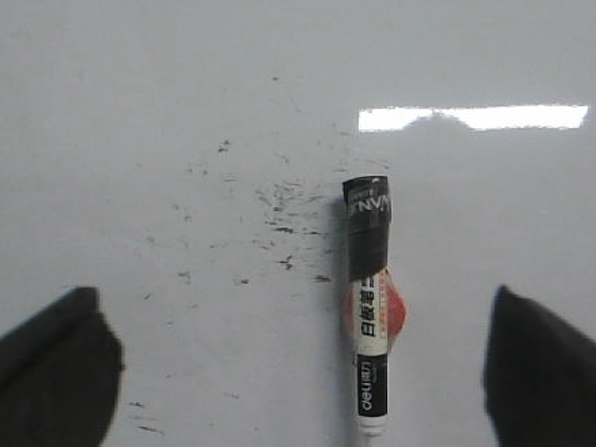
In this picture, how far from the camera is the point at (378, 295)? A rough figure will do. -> 12 inches
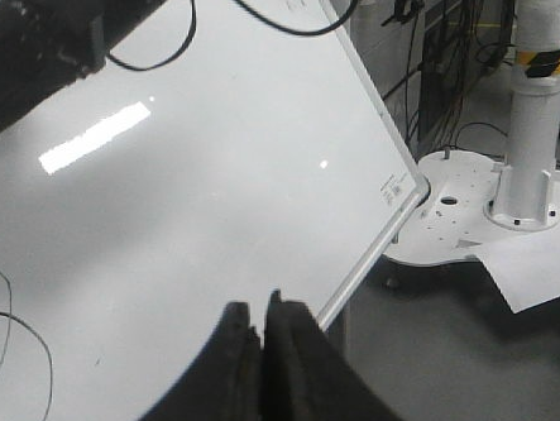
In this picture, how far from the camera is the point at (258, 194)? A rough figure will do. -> 24 inches
